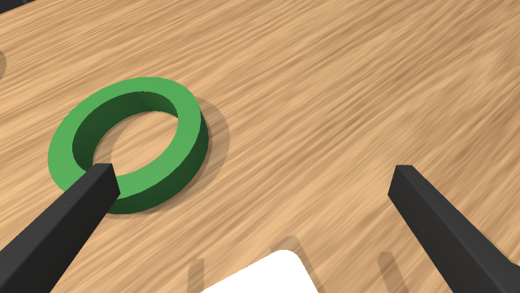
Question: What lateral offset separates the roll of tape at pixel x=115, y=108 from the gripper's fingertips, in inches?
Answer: left 5

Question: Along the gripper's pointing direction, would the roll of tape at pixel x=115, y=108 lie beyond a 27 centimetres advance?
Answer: no

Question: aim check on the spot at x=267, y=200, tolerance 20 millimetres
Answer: no

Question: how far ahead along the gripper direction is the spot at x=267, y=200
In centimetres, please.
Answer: 6

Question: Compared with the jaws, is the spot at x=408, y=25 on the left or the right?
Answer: right

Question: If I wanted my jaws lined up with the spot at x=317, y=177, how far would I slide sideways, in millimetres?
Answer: right 42

